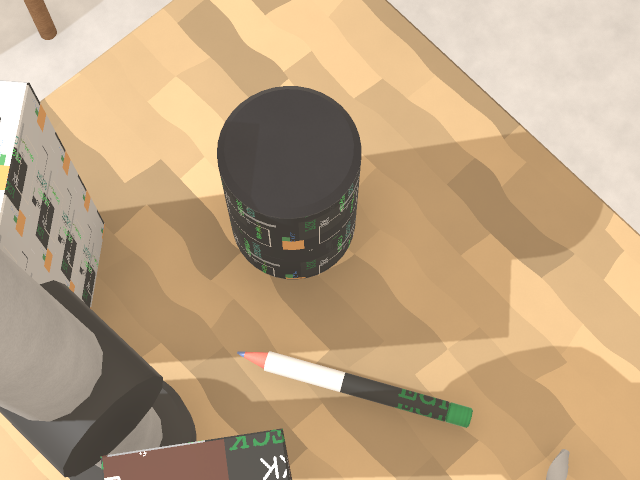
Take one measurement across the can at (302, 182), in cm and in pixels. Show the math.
Physical span ~ 7.0 cm
Edges: (221, 178), (358, 186)
Apparent span = sqrt((358 - 221)**2 + (186 - 178)**2) = 137 px
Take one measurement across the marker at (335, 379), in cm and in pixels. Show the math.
Physical span ~ 13.6 cm
Edges: (237, 352), (470, 418)
Apparent span = sqrt((470 - 237)**2 + (418 - 352)**2) = 242 px
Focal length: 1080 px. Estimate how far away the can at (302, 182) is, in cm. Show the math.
Depth = focal length * physical span / apparent span = 1080 * 7.0 / 137 = 55.2 cm
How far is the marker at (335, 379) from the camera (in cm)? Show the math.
Depth = focal length * physical span / apparent span = 1080 * 13.6 / 242 = 60.7 cm
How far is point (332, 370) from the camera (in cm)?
61.2
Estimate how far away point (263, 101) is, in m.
0.557
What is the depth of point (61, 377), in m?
0.374
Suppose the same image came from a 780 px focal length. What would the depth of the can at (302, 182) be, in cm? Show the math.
Depth = focal length * physical span / apparent span = 780 * 7.0 / 137 = 39.9 cm
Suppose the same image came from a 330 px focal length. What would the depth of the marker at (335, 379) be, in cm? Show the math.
Depth = focal length * physical span / apparent span = 330 * 13.6 / 242 = 18.5 cm
